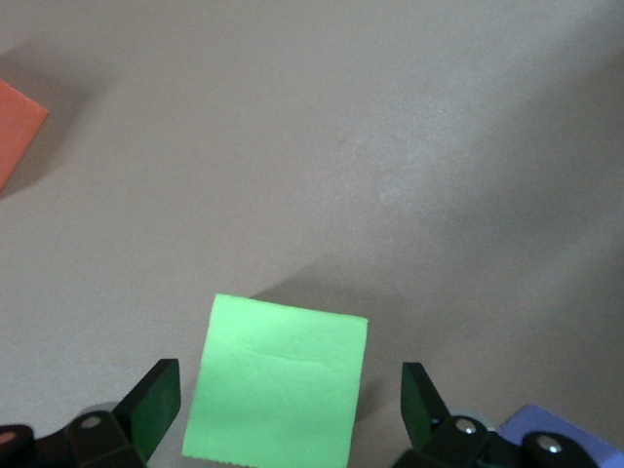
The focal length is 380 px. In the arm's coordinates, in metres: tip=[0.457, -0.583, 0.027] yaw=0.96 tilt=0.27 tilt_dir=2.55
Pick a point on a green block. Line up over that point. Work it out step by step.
Green block: at (277, 385)
Spot straight below the gripper: (291, 381)
Error right in the picture ≈ -0.004 m
Error up in the picture ≈ 0.004 m
Picture right, in the arm's axes = (cos(yaw), sin(yaw)) = (cos(0.96), sin(0.96)) = (0.574, 0.819)
Picture up, in the arm's axes = (-sin(yaw), cos(yaw)) = (-0.819, 0.574)
Move = error right × picture right + error up × picture up = -0.004 × (0.574, 0.819) + 0.004 × (-0.819, 0.574) = (-0.006, -0.001) m
Target = tip + move = (0.457, -0.583) + (-0.006, -0.001) = (0.451, -0.584) m
Distance to move = √((-0.006)² + (-0.001)²) = 0.006 m
Lined up before the move (within 0.02 m)? 0.006 < 0.02, so yes
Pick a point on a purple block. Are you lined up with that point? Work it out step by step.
Purple block: at (532, 419)
Spot straight below the gripper: (291, 381)
Error right in the picture ≈ 0.116 m
Error up in the picture ≈ -0.024 m
Picture right, in the arm's axes = (cos(yaw), sin(yaw)) = (cos(0.96), sin(0.96)) = (0.574, 0.819)
Picture up, in the arm's axes = (-sin(yaw), cos(yaw)) = (-0.819, 0.574)
Move = error right × picture right + error up × picture up = 0.116 × (0.574, 0.819) + (-0.024) × (-0.819, 0.574) = (0.086, 0.081) m
Target = tip + move = (0.457, -0.583) + (0.086, 0.081) = (0.543, -0.502) m
Distance to move = √(0.086² + 0.081²) = 0.118 m
Lined up (within 0.02 m)? 0.118 ≥ 0.02, so no
